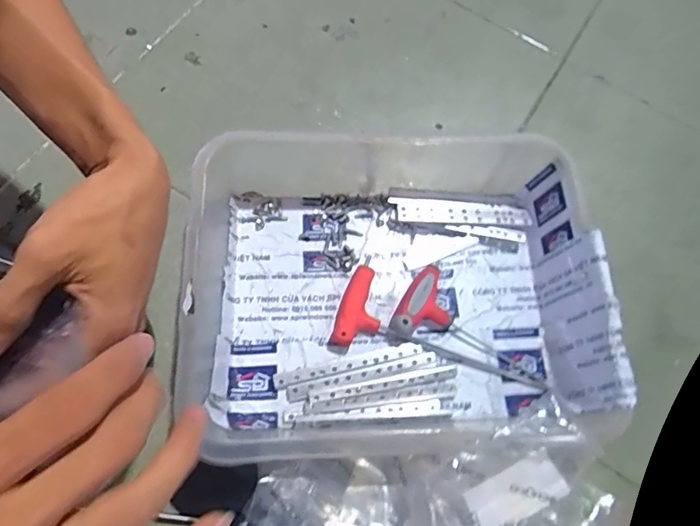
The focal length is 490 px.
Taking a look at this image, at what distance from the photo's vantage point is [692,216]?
18.83 inches

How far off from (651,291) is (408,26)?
1.295 feet

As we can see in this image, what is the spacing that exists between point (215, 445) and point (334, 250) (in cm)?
20.7

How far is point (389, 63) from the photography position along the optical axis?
1.868 feet

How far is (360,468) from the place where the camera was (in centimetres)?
38.4

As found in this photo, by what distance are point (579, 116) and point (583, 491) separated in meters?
0.375

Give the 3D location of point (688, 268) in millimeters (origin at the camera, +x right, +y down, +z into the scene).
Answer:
(322, 5, 464)

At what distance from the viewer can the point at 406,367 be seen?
16.98 inches

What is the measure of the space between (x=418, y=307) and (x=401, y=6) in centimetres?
38.1

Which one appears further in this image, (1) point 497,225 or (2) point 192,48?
(2) point 192,48

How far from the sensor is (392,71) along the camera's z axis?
56.5 cm

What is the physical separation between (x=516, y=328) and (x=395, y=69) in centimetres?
32.3

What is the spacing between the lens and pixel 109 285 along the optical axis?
0.253 meters

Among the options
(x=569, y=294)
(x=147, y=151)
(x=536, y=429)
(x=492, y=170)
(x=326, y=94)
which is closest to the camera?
(x=147, y=151)

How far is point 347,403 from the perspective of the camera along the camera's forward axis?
1.360 ft

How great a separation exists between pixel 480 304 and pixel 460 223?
8.1 cm

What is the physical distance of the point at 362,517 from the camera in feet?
1.142

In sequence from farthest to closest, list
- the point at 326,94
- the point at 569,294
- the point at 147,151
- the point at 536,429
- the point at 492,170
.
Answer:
the point at 326,94
the point at 492,170
the point at 569,294
the point at 536,429
the point at 147,151

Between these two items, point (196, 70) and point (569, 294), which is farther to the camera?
point (196, 70)

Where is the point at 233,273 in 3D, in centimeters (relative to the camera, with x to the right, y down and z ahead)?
(-10.9, 1.0, 45.8)

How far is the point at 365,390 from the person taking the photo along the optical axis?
1.383 ft

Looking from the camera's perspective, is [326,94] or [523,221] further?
[326,94]

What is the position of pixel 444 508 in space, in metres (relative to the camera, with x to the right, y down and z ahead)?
(0.067, 0.174, 0.346)
